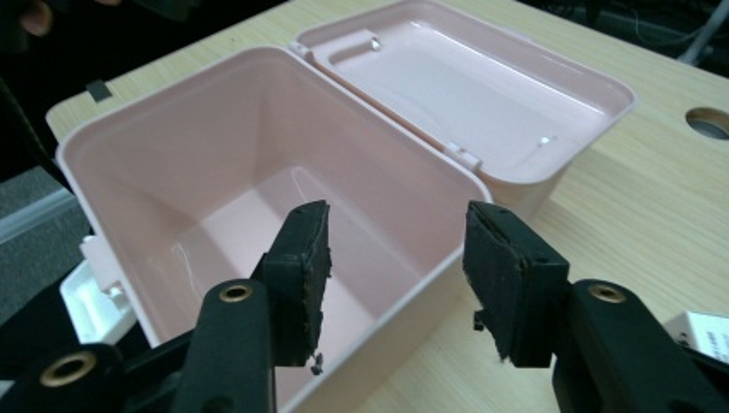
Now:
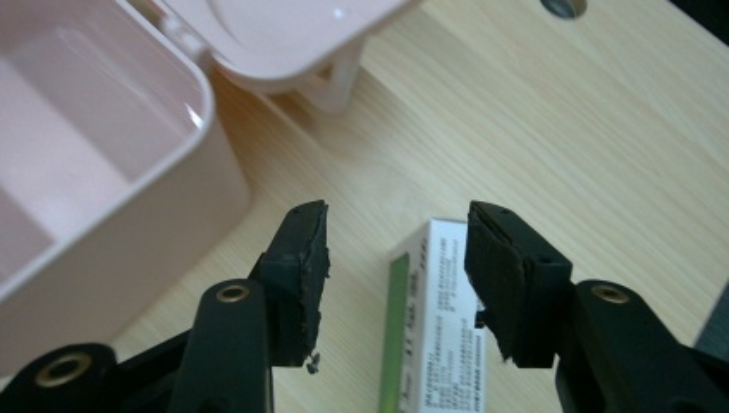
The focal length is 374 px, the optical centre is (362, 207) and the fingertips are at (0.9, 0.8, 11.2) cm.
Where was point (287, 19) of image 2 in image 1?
[504, 147]
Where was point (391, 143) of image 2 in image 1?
[573, 254]
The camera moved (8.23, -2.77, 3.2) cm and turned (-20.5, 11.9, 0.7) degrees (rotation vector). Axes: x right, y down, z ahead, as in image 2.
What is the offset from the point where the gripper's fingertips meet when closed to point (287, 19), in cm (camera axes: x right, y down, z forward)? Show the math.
In image 1: (504, 147)
Lens distortion: small
Corrected for the turn = (504, 147) rotated by (20.5, -11.9, -0.7) degrees = (431, 1)
Shift in x = 431 - 287 = 144 px
Pixels from centre = 431 - 362 = 69 px
Depth = (focal length · move right - pixels from centre · move ahead) / shift = (374 · 8.23 - 69 · 3.2) / 144 = (3078.02 - 220.8) / 144 = 2857.22 / 144 = 19.8 cm
Right of the camera = (x - centre x) · depth / focal length = (287 - 362) · 19.8 / 374 = -4.0 cm
Down from the camera = (y - centre y) · depth / focal length = (19 - 207) · 19.8 / 374 = -10.0 cm
Offset = (right, down, depth) - fingertips = (-4.0, -10.0, 19.8) - (0.9, 0.8, 11.2) = (-4.9, -10.8, 8.6) cm
Would the fingertips close on that exact spot? no
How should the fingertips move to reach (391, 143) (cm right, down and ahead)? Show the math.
In image 1: (573, 254)
Lens distortion: small
Corrected for the turn = (573, 254) rotated by (20.5, -11.9, -0.7) degrees = (482, 118)
Shift in x = 482 - 391 = 91 px
Pixels from centre = 482 - 362 = 120 px
Depth = (focal length · move right - pixels from centre · move ahead) / shift = (374 · 8.23 - 120 · 3.2) / 91 = (3078.02 - 384) / 91 = 2694.02 / 91 = 29.6 cm
Right of the camera = (x - centre x) · depth / focal length = (391 - 362) · 29.6 / 374 = 2.3 cm
Down from the camera = (y - centre y) · depth / focal length = (143 - 207) · 29.6 / 374 = -5.1 cm
Offset = (right, down, depth) - fingertips = (2.3, -5.1, 29.6) - (0.9, 0.8, 11.2) = (1.4, -5.9, 18.4) cm
Would the fingertips close on that exact spot? no
